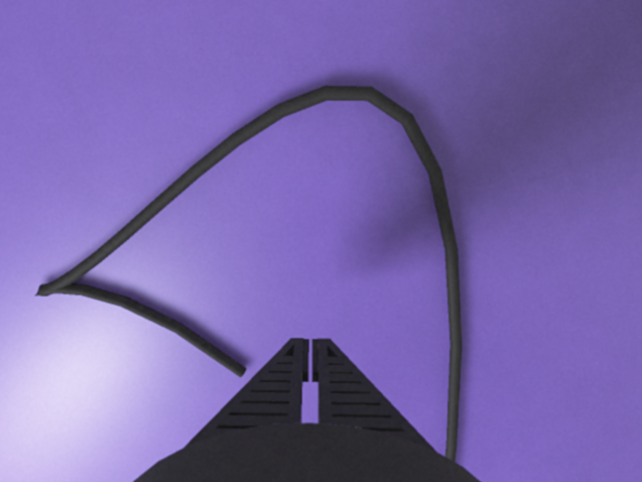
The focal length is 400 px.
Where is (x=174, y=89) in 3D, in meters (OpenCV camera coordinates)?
(-0.050, -0.052, 0.136)

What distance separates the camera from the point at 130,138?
14.3 centimetres

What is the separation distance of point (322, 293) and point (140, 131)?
0.305 ft

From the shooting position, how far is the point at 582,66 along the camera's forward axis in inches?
5.33

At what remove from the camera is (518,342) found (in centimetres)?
17.8

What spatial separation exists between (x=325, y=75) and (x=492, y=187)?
0.239ft

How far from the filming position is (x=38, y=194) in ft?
0.494

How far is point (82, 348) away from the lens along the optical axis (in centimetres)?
17.9

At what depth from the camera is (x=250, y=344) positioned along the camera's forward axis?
0.585 feet

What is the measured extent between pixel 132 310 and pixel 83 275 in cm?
2.4

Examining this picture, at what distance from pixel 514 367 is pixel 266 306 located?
0.114 m

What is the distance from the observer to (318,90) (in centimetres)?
13.3

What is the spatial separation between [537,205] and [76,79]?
17.1cm

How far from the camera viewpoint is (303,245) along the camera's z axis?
160mm

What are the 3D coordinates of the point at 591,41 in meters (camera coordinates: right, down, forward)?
(0.086, -0.063, 0.133)

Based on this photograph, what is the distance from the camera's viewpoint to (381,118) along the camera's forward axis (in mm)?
141

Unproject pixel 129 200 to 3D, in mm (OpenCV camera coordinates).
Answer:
(-74, -16, 152)

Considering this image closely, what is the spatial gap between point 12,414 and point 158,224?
0.445 feet
